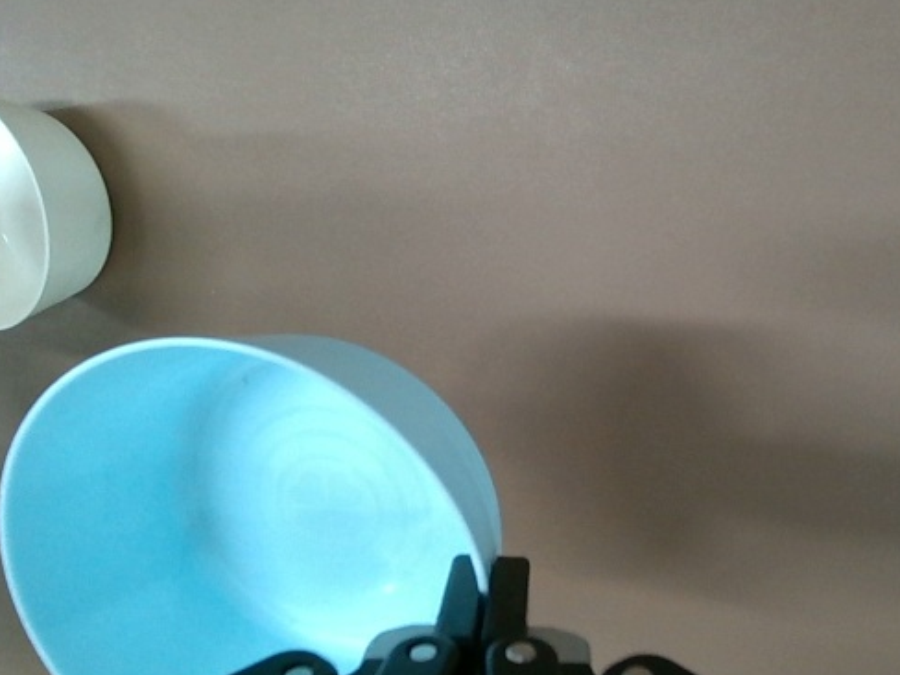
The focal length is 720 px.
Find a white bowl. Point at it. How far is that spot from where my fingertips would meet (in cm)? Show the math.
Where the fingertips would meet: at (494, 600), depth: about 16.4 cm
White bowl: at (6, 194), depth: about 37.7 cm
Ahead = object depth - fingertip depth = 37.7 - 16.4 = 21.3 cm
Right of the fingertips: about -27.5 cm
Down from the fingertips: about -13.8 cm
Straight-line distance = sqrt(ahead^2 + right^2 + down^2) = sqrt(21.3^2 + (-27.5)^2 + (-13.8)^2) = 37.4 cm
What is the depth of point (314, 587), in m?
0.196
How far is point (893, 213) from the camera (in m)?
0.252
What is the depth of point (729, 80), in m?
0.259
